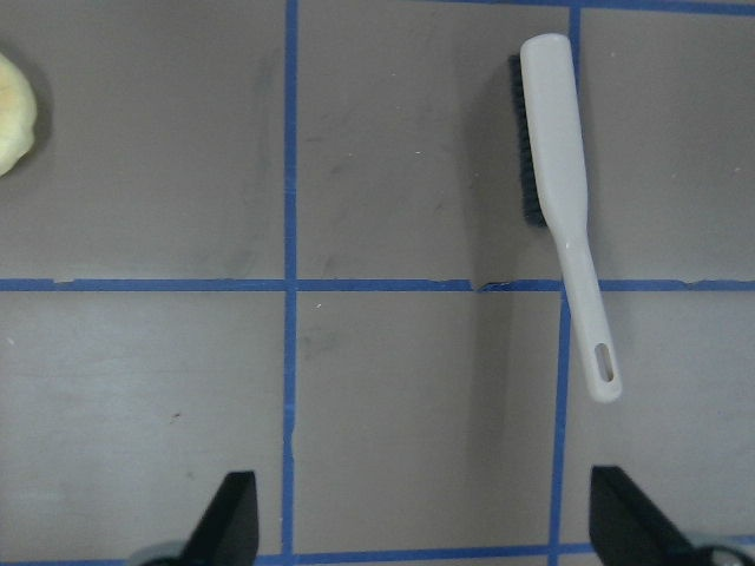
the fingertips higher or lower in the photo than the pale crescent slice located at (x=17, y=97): lower
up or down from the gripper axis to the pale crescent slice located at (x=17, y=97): up
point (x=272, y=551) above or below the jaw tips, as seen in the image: below
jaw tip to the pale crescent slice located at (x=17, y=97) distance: 0.425 metres
